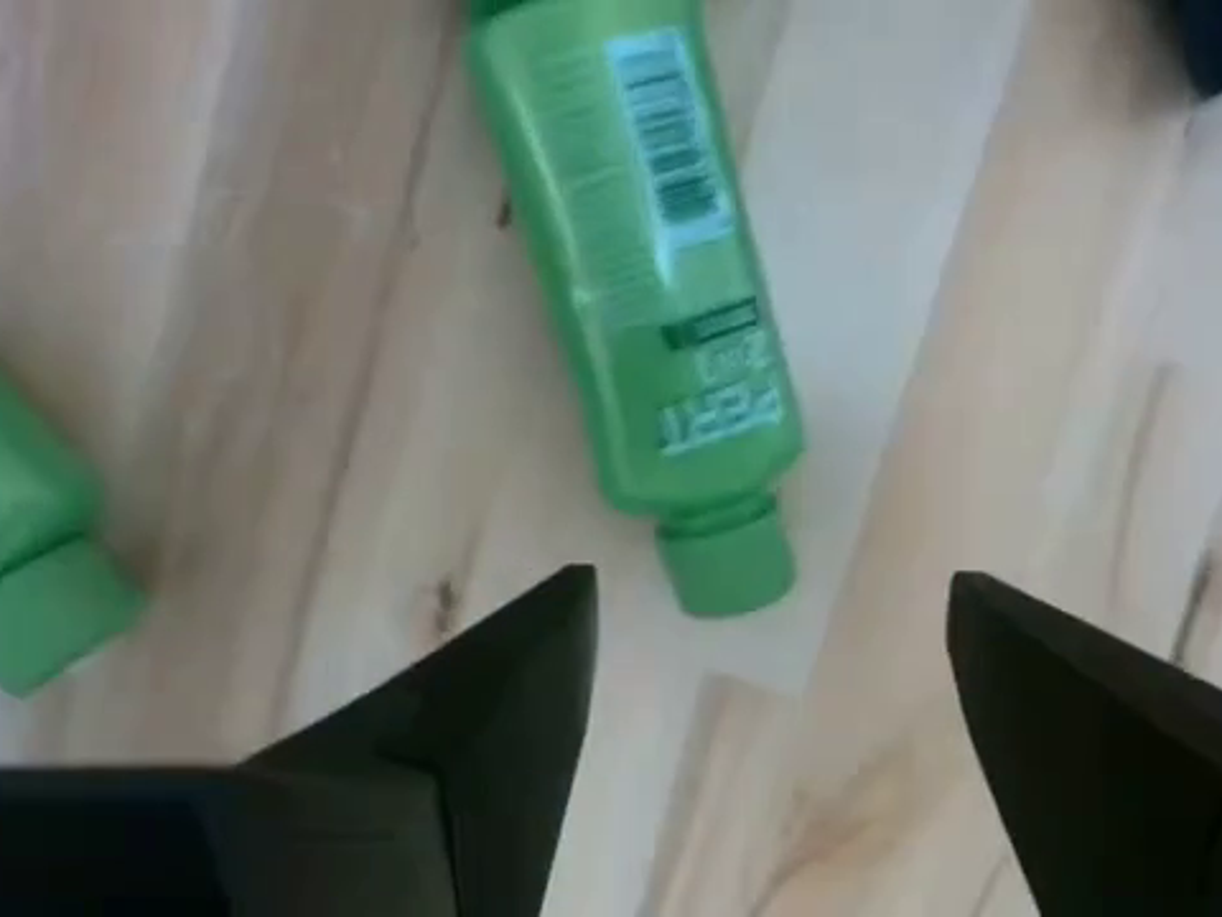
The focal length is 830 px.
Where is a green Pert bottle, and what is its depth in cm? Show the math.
Pixel: (589, 64)
Opposite edges: (555, 320), (760, 269)
Size in pixels = sqrt((760 - 555)^2 + (320 - 269)^2) = 211 px
Physical size: about 3.3 cm
Depth = focal length * physical size / size in pixels = 830 * 3.3 / 211 = 13.0 cm
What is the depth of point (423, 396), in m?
0.148
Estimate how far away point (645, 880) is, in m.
0.168
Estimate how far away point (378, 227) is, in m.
0.143
